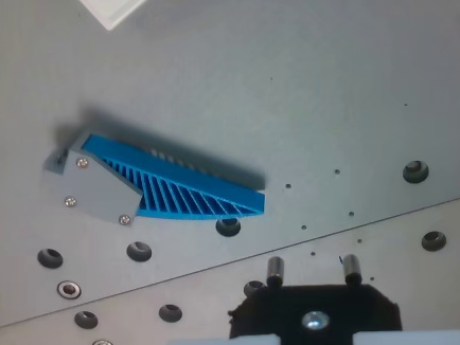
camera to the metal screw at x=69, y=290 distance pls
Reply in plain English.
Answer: Approximately 49.2 centimetres.
